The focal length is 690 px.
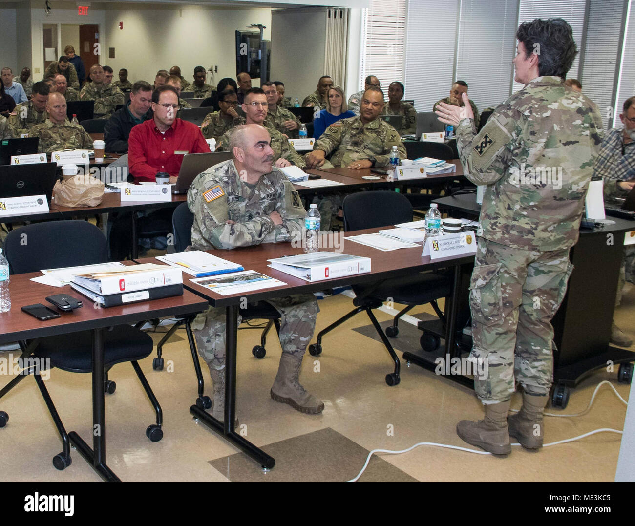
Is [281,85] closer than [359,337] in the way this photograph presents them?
No

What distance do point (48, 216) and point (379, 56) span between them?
28.6 feet

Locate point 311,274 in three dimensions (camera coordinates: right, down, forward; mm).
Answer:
(-23, 46, 2828)

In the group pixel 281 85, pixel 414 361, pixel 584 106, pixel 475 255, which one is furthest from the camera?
pixel 281 85

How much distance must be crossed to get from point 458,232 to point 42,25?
47.3 ft

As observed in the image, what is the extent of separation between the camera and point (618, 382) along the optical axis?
3844 millimetres

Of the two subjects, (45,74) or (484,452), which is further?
(45,74)

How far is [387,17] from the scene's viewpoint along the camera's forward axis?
37.2 ft

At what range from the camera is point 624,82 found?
27.1 ft

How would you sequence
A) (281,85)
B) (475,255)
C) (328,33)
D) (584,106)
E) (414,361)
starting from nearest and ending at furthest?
(584,106) < (475,255) < (414,361) < (281,85) < (328,33)

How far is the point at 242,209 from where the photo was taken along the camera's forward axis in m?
3.43

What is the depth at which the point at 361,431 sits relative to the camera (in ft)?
10.5

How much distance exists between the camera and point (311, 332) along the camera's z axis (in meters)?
3.36

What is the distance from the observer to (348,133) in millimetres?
6180

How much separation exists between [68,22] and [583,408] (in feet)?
53.0

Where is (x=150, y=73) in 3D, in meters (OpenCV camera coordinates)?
(-4.11, -4.66, 17.00)

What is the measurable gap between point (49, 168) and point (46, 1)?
11.9 metres

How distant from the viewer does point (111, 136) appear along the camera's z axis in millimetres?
6121

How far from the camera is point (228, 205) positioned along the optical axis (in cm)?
338

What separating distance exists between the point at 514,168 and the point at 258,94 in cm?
330

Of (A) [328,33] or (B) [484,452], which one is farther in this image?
(A) [328,33]

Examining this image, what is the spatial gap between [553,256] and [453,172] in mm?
3151

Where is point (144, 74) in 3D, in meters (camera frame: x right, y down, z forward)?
(-4.29, -4.67, 17.14)
